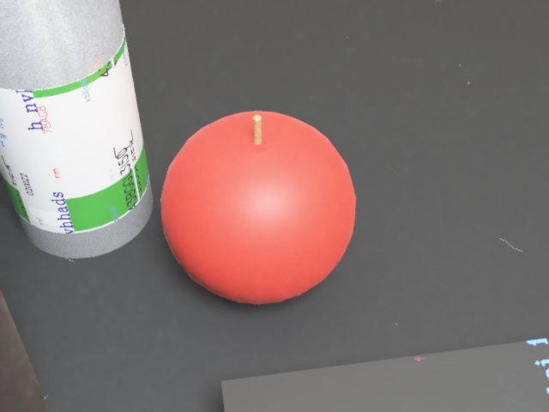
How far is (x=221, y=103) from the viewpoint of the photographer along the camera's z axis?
0.342 m

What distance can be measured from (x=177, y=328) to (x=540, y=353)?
0.121m

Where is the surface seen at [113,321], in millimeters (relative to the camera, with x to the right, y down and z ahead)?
(-57, 41, 263)

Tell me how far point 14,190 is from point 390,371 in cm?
14.5

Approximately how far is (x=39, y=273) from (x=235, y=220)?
94 mm

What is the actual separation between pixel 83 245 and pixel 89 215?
0.056 ft

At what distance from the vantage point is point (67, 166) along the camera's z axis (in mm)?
245

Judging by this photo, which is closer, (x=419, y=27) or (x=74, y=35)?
(x=74, y=35)

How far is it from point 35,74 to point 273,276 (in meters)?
0.094

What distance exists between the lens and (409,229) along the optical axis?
0.292m

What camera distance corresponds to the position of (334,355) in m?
0.254

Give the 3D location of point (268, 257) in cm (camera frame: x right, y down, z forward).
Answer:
(-0.2, 1.6, 22.8)

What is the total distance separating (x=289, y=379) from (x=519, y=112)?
188 millimetres

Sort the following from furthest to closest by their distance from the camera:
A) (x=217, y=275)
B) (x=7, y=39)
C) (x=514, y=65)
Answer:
(x=514, y=65), (x=217, y=275), (x=7, y=39)

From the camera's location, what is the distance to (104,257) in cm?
28.2

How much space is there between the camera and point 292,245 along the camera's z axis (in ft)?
0.749

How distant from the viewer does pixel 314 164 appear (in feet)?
0.769

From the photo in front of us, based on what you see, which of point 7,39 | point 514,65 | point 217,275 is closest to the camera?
point 7,39

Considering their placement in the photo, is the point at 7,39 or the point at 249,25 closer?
the point at 7,39

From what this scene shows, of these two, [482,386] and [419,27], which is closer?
[482,386]

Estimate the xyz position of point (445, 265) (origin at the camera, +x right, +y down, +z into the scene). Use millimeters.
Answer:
(65, 23, 280)

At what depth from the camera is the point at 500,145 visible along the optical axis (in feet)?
1.065

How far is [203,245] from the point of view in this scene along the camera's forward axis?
0.758ft
